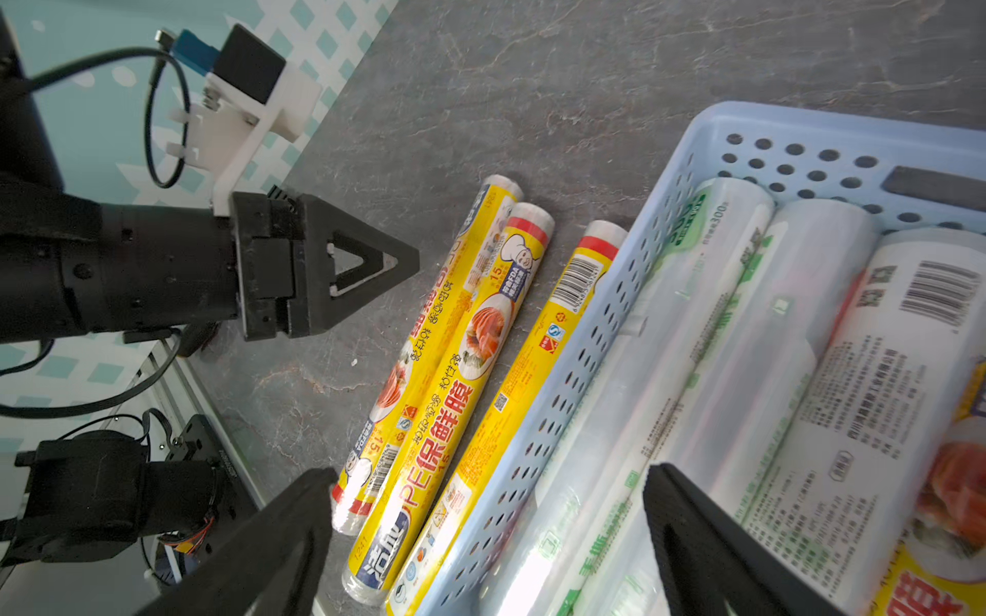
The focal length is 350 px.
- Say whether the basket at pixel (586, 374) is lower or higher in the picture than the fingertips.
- In the picture, the basket at pixel (586, 374) appears higher than the fingertips.
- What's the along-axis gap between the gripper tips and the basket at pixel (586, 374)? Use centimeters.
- 11.8 cm in the pointing direction.
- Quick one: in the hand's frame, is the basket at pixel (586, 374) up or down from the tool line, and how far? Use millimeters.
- The gripper should go 53 mm down.
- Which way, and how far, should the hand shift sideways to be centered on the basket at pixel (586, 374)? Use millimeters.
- About 64 mm right, I think.
